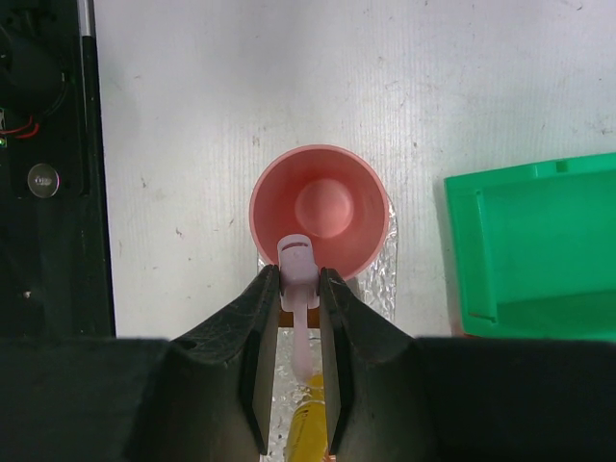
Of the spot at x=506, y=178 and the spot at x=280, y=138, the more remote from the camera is the spot at x=280, y=138.
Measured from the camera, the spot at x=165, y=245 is 335 mm away.
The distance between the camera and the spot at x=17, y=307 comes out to 352 mm.
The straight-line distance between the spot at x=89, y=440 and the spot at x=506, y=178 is 261 mm.
